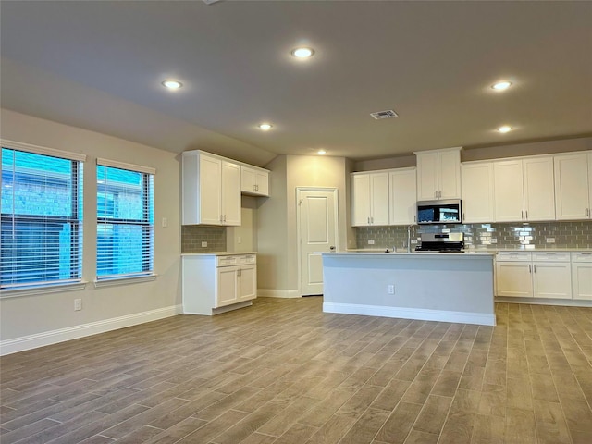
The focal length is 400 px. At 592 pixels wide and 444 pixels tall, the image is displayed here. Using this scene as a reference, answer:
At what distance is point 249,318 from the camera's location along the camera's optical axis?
555 cm

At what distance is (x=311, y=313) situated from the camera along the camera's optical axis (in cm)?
588

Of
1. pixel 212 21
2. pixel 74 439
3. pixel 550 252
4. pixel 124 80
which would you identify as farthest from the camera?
pixel 550 252

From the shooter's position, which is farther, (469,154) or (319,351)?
(469,154)

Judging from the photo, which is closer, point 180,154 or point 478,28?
point 478,28

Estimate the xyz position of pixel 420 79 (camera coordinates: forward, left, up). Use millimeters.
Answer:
(3982, -1224, 1406)

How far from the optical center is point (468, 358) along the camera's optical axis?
3.59 m

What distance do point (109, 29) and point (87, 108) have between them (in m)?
1.74

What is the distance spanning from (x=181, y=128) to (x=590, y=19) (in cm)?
445

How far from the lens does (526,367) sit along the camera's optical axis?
3334mm

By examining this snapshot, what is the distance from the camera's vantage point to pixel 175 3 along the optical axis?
8.63ft

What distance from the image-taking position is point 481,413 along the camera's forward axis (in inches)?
97.3

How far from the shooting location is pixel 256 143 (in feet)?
21.8

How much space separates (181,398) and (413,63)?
3313 millimetres

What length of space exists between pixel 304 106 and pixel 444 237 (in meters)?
3.96

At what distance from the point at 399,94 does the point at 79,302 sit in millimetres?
4280

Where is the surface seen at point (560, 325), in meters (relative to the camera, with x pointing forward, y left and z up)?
(4.90, -3.20, -1.25)

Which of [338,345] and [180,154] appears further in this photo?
[180,154]

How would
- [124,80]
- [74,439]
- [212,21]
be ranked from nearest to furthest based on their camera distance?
[74,439] → [212,21] → [124,80]

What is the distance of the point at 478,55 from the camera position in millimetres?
3453

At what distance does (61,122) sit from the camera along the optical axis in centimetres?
447

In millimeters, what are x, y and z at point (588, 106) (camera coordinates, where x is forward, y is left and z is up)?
(4910, -3550, 1397)

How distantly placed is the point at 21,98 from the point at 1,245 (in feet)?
4.72
